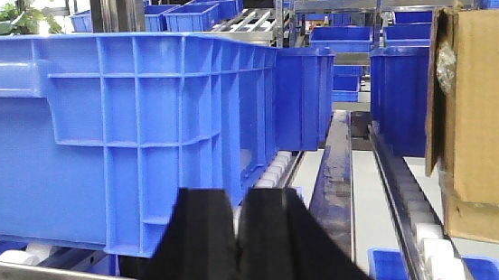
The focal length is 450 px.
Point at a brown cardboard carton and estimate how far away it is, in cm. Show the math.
Location: (480, 115)
Endpoints: (475, 10), (475, 239)
Apparent size = 239 − 10 = 229 px
Real size ≈ 19.9 cm
Depth = focal length × real size / apparent size = 450 × 19.9 / 229 = 39.1 cm
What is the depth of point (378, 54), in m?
0.841
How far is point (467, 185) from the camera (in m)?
0.382
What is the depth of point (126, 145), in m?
0.332
